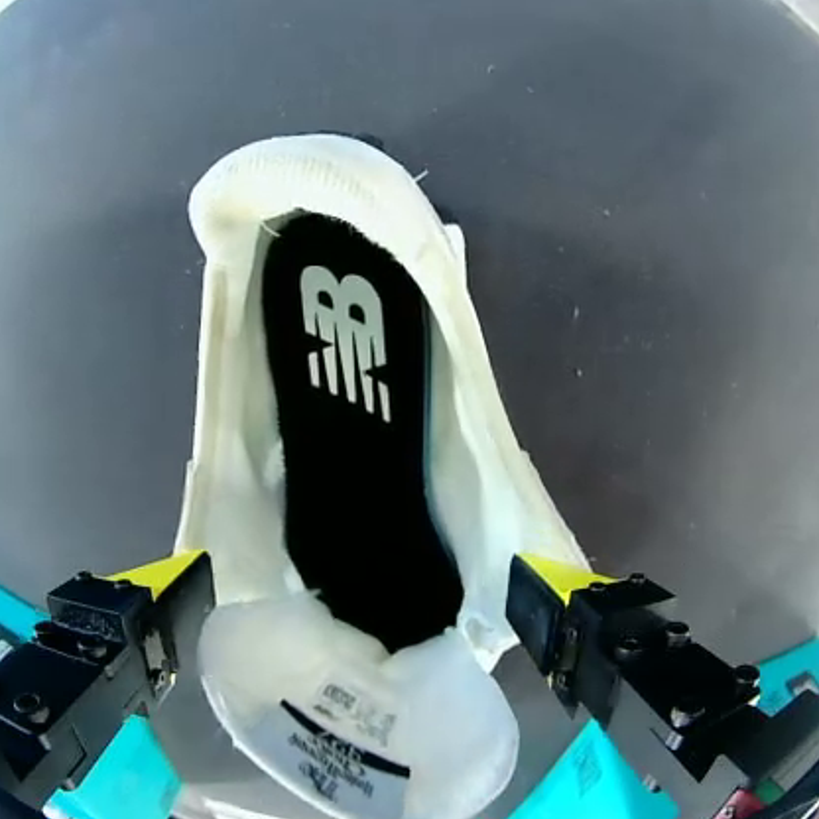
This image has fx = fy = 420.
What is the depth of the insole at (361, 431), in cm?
16.4
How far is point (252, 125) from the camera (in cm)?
17.2
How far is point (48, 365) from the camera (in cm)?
21.5
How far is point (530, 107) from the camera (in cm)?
15.5
